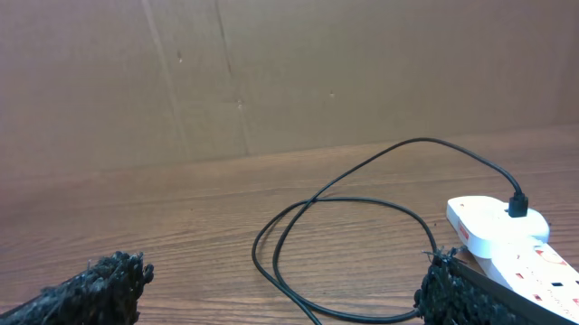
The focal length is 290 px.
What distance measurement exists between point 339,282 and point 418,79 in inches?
16.65

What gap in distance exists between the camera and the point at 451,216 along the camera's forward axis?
0.352m

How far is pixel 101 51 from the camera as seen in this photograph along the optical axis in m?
0.598

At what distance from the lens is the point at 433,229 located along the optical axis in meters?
0.361

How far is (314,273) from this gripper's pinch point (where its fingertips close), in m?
0.252

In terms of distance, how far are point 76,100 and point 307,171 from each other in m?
0.539

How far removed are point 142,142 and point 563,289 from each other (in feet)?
2.372

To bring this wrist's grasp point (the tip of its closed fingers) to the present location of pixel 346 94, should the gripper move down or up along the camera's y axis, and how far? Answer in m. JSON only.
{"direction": "up", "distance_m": 0.168}

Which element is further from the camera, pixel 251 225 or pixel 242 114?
pixel 242 114

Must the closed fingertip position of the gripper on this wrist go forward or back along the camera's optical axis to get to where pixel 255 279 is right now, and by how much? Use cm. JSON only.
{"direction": "forward", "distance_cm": 23.8}

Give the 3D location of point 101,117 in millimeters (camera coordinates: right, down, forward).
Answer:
(-419, -98, 659)

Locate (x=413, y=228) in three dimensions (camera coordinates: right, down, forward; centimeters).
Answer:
(16.0, 8.5, 36.8)

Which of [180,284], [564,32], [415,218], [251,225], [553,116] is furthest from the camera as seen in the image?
[553,116]

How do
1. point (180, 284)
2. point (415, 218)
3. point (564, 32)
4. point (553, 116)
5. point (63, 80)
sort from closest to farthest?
point (180, 284) < point (415, 218) < point (564, 32) < point (553, 116) < point (63, 80)

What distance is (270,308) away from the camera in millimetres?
296

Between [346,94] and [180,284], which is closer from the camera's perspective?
[180,284]

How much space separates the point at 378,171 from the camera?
506mm

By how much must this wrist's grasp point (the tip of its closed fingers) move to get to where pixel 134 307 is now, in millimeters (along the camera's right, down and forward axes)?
(-47, 10, -5)

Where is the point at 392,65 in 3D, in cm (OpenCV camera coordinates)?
(19.9, -18.1, 55.2)

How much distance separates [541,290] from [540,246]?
0.146 ft

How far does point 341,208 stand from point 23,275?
45.3cm

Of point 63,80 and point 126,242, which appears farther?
point 63,80

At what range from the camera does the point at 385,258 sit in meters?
0.331

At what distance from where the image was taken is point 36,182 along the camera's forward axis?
0.715 m

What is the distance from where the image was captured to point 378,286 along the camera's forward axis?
299mm

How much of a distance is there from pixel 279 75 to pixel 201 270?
1.273 feet

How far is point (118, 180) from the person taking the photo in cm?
65.2
